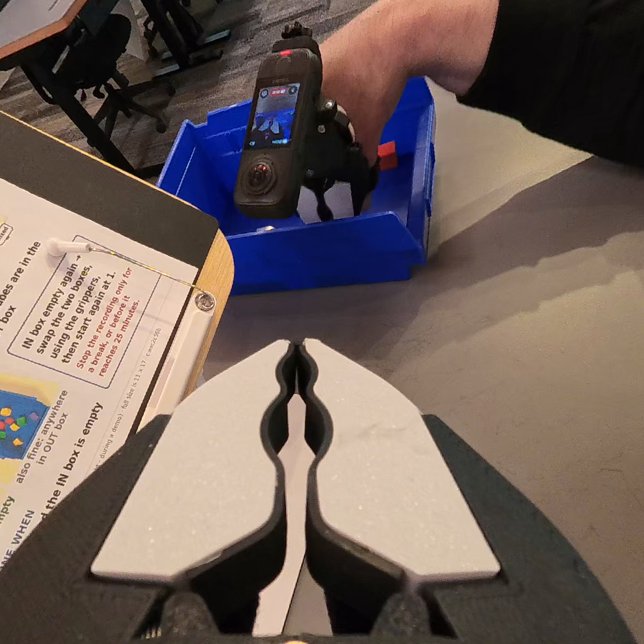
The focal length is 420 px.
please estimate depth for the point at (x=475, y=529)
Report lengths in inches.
2.6 in
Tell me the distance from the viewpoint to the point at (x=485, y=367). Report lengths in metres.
0.358 m
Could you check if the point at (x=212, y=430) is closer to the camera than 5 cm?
no
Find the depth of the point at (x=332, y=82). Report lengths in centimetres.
35.0 cm
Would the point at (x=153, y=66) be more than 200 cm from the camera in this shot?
yes
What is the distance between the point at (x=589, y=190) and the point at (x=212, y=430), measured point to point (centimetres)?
45.2 cm
